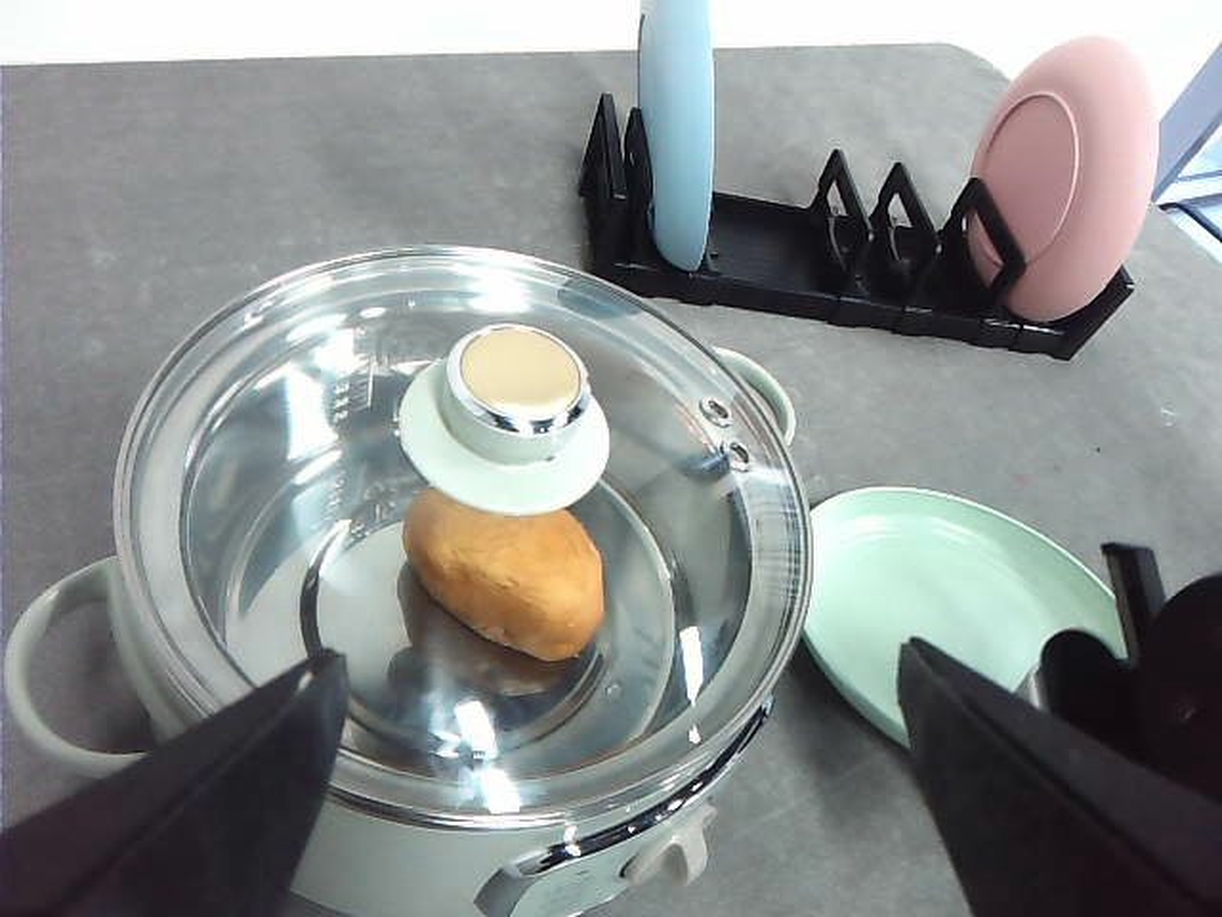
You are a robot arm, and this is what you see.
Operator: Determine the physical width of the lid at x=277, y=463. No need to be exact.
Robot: about 9 in
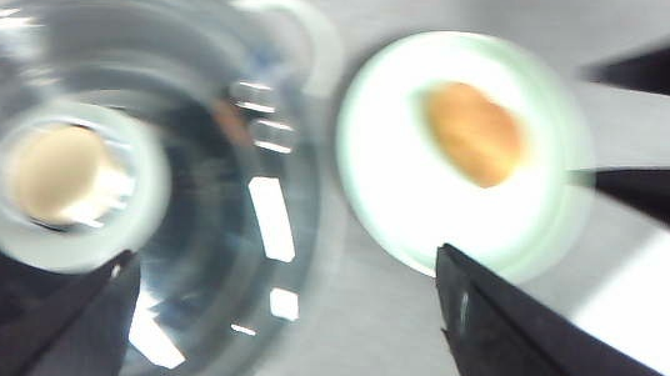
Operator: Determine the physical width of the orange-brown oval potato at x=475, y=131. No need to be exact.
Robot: about 2 in
